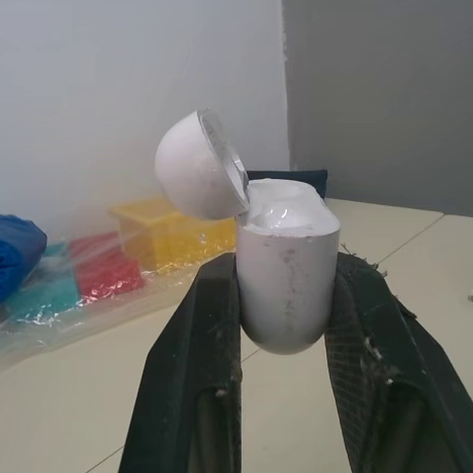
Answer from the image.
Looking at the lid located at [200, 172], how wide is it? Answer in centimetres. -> About 1.6 centimeters.
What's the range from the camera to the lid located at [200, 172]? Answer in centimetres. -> About 6.9 centimeters.
